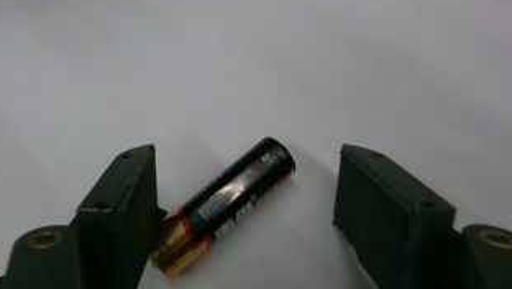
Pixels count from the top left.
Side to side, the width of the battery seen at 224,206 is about 1.3 cm.
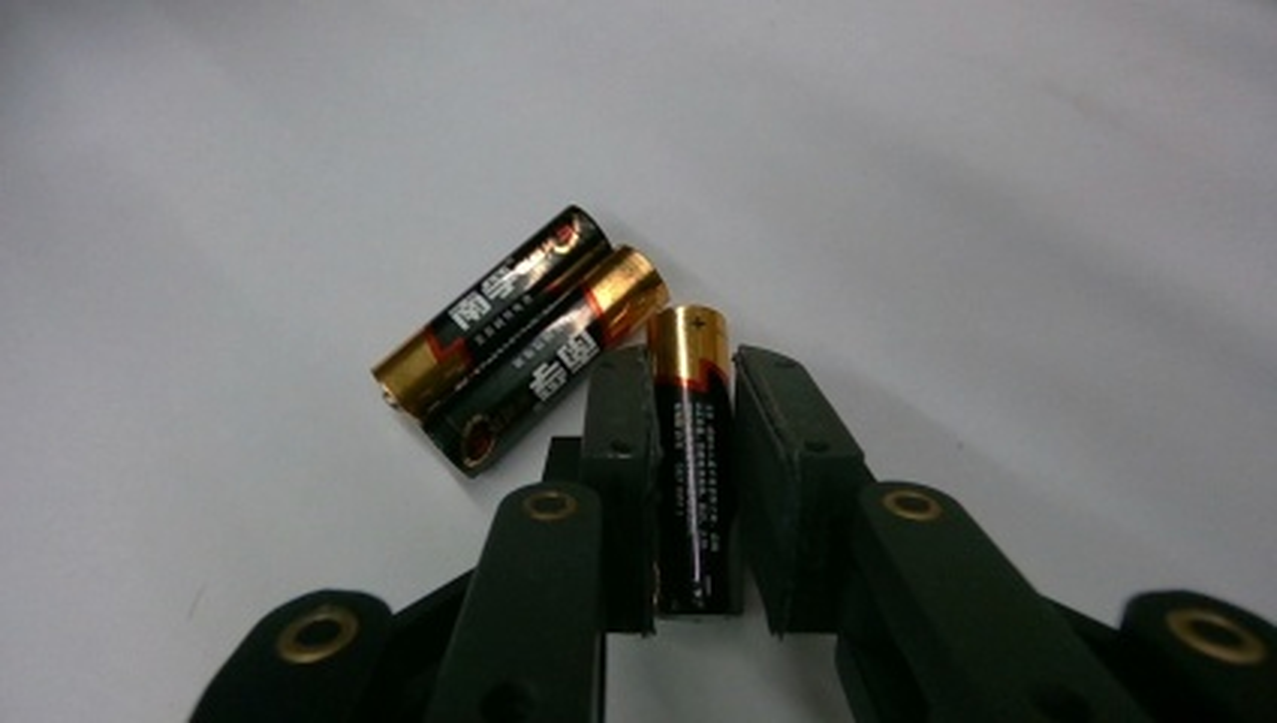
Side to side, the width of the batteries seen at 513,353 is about 1.1 cm.
